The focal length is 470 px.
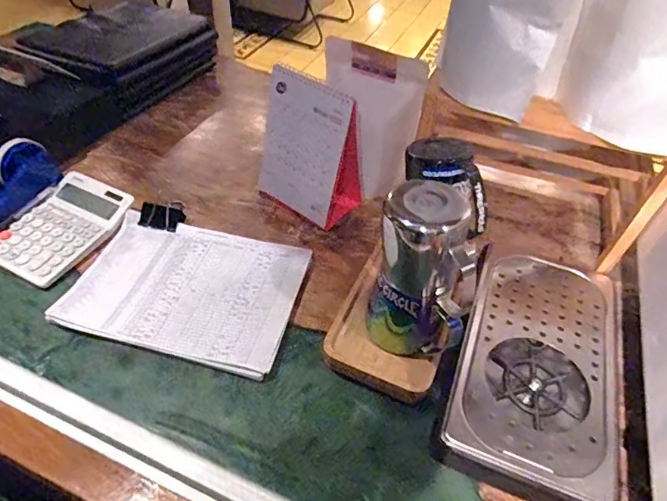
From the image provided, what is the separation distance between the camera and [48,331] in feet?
2.017

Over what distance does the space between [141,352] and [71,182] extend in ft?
1.114

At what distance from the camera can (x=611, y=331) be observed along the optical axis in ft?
1.964

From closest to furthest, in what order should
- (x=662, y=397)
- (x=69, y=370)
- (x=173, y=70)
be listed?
(x=662, y=397)
(x=69, y=370)
(x=173, y=70)

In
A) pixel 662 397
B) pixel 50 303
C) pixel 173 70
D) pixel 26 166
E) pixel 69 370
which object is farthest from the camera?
pixel 173 70

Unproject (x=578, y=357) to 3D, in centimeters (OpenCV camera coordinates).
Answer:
(29.5, 12.9, 56.9)

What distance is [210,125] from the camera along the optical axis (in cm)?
92.8

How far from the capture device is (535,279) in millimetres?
647

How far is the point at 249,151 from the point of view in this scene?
3.009 feet

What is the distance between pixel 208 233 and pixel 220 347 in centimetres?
20.9

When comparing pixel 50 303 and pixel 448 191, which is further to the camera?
pixel 50 303

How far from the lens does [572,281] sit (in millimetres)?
648

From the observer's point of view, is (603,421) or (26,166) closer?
(603,421)

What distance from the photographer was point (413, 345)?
0.564 meters

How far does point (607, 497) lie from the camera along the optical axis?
461 millimetres

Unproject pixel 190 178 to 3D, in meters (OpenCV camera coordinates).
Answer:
(-0.257, -0.128, 0.847)

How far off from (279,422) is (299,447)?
3.6 cm

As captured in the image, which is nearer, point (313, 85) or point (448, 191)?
point (448, 191)

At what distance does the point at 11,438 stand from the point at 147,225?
1.067 ft

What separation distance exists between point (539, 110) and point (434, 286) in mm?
283

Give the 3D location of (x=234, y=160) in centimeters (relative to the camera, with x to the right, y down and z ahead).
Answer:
(-18.9, -17.2, 90.6)

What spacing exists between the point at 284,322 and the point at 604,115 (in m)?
0.465

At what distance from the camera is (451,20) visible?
23.70 inches
